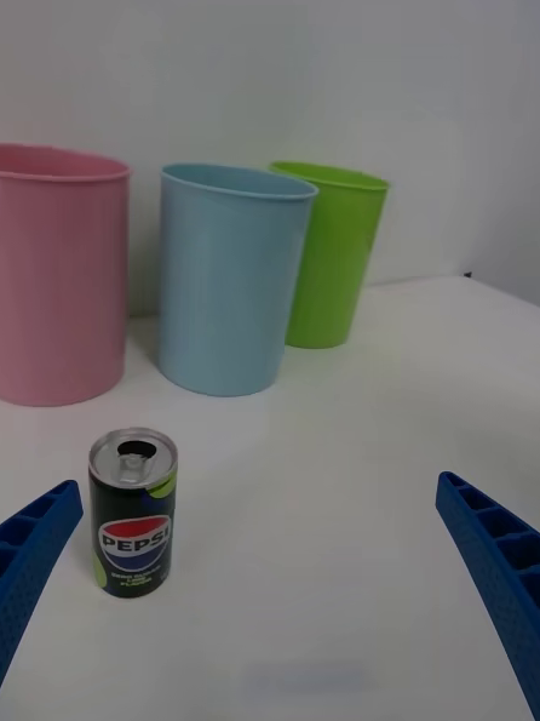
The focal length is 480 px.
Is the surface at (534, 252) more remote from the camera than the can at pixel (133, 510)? yes
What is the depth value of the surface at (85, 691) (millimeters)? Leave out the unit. 260
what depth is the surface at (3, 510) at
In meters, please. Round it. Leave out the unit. 0.36
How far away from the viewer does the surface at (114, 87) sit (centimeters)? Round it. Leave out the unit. 51
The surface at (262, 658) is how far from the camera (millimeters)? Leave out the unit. 287
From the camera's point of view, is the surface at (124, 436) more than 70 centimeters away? no
